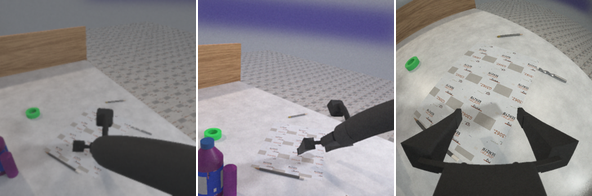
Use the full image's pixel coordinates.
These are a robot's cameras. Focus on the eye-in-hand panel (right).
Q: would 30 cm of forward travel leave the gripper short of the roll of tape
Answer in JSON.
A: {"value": false}
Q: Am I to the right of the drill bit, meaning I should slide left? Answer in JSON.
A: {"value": false}
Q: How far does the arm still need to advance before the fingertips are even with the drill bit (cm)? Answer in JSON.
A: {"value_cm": 8.5}
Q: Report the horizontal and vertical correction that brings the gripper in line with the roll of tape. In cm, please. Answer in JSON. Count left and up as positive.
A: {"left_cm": 26.0, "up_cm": 10.2}
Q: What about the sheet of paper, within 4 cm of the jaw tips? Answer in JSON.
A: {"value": false}
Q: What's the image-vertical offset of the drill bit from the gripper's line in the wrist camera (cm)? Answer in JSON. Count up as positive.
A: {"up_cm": 6.3}
